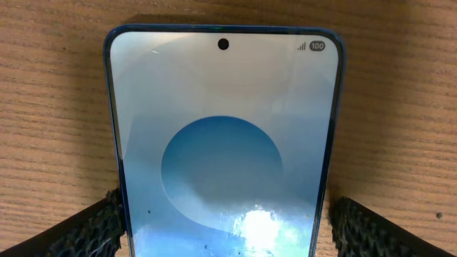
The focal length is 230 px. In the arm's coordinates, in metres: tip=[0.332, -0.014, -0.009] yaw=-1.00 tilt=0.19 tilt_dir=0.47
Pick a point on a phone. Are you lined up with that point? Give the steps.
Phone: pixel (224, 90)
Spot straight below the gripper: (228, 210)
Offset right in the image ~ -0.001 m
Offset up in the image ~ 0.050 m
Image right, in the arm's axes = (cos(yaw), sin(yaw)) = (cos(-1.00), sin(-1.00)) = (0.540, -0.841)
Image up, in the arm's axes = (-sin(yaw), cos(yaw)) = (0.841, 0.540)
Move = offset right * image right + offset up * image up = -0.001 * (0.540, -0.841) + 0.050 * (0.841, 0.540) = (0.042, 0.028) m
Goal = tip + move = (0.332, -0.014) + (0.042, 0.028) = (0.374, 0.014) m
Distance to move = sqrt(0.042**2 + 0.028**2) = 0.050 m
Lined up (within 0.02 m)? 0.050 >= 0.02, so no
